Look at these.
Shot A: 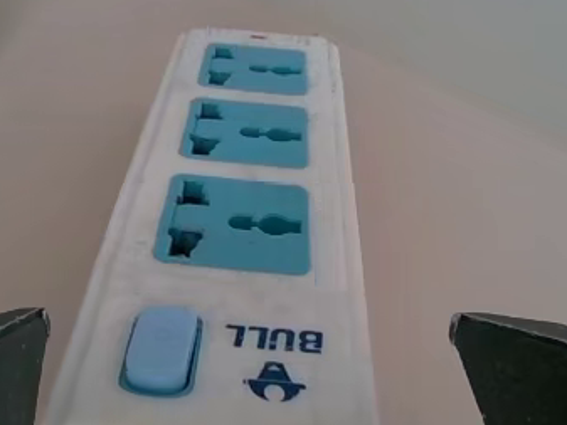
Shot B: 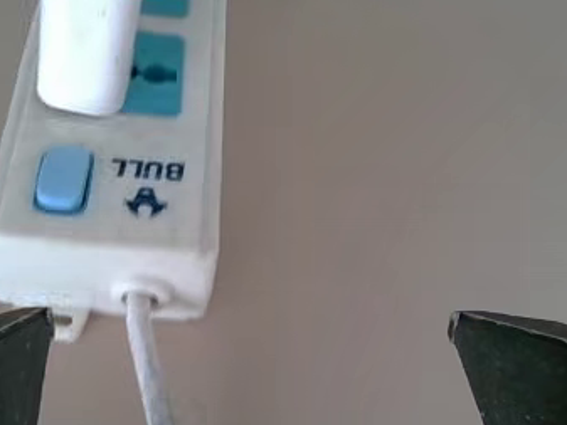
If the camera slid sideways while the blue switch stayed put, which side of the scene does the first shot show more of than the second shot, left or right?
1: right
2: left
2
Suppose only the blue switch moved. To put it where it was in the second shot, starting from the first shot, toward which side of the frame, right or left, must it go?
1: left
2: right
1
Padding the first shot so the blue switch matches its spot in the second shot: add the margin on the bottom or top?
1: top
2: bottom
2
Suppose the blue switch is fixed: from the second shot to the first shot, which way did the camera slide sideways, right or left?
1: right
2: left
2
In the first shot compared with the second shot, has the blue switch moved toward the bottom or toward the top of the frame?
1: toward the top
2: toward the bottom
2
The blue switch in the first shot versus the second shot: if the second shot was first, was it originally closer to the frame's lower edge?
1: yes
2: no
2
